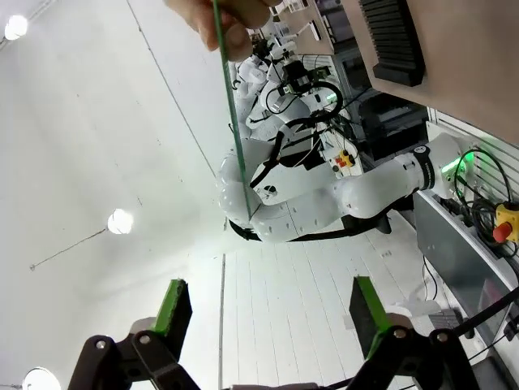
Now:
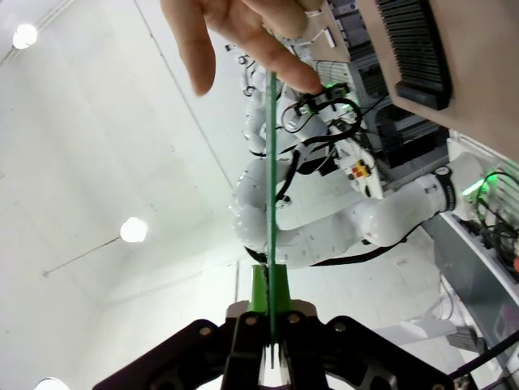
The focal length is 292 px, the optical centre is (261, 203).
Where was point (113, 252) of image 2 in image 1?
[99, 245]
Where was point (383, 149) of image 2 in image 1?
[367, 140]
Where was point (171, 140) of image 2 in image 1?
[158, 133]
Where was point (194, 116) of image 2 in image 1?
[181, 110]
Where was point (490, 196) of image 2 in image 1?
[468, 174]
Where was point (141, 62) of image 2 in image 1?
[129, 56]
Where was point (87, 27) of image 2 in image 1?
[77, 20]
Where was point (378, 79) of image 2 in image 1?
[362, 73]
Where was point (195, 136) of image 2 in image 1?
[181, 129]
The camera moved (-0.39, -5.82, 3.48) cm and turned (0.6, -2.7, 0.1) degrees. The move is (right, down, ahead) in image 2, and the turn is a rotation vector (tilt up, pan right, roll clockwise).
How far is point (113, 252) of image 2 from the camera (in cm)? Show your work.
Same point in image 1: (99, 245)
Lens distortion: too large to triangulate
Depth by eye ≈ 570.9 cm
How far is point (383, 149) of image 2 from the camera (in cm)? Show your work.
Same point in image 1: (367, 140)
Lens distortion: too large to triangulate
Depth by eye ≈ 178.5 cm
